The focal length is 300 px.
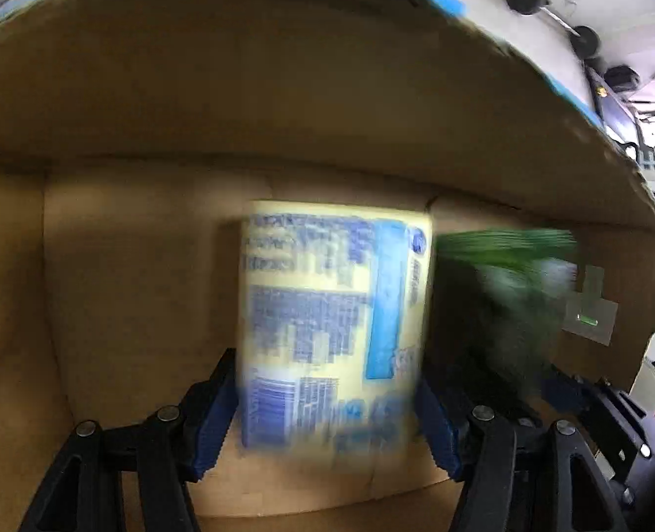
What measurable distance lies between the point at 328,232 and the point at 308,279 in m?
0.01

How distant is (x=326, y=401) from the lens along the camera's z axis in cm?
9.0

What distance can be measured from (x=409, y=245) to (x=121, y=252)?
0.12m

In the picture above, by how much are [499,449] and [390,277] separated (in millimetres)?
59

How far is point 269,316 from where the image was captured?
0.292 feet

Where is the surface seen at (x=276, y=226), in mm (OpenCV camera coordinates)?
(-15, -12, 88)

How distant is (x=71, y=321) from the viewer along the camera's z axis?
0.356ft

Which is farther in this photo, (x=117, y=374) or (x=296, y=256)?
(x=117, y=374)

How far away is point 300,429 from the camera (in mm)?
89

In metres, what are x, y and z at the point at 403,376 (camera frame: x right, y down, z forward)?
(0.025, 0.036, 0.093)

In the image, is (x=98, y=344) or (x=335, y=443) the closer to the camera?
(x=335, y=443)

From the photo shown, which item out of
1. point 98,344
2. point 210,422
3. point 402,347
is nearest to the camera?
point 210,422

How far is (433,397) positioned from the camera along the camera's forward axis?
8.2 centimetres

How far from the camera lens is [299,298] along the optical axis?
0.09 meters

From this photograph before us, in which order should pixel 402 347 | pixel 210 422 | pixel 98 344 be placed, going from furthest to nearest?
pixel 98 344
pixel 402 347
pixel 210 422

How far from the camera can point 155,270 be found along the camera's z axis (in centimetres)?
11.9

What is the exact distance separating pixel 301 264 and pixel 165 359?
89mm

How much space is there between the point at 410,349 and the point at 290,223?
5.5 cm

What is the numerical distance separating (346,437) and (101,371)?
4.83 inches

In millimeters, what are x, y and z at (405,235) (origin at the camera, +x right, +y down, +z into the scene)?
(24, -10, 92)

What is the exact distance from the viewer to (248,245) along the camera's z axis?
0.294 feet

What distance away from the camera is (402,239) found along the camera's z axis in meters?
0.09
